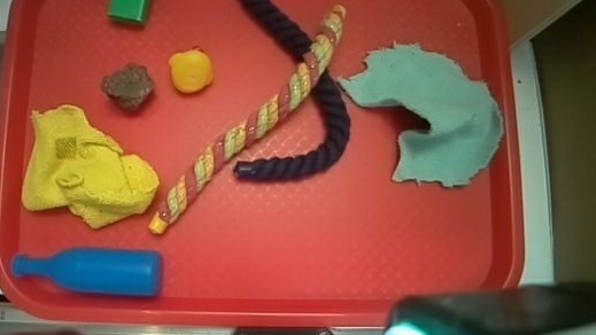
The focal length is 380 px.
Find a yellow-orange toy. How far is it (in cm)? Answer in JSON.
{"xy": [190, 71], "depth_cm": 27.5}
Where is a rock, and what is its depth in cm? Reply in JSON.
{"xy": [129, 85], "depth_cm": 27.4}
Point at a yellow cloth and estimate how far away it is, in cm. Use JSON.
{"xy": [84, 170], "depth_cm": 25.8}
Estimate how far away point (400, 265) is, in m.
0.285
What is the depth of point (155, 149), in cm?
28.9
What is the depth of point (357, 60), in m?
0.297
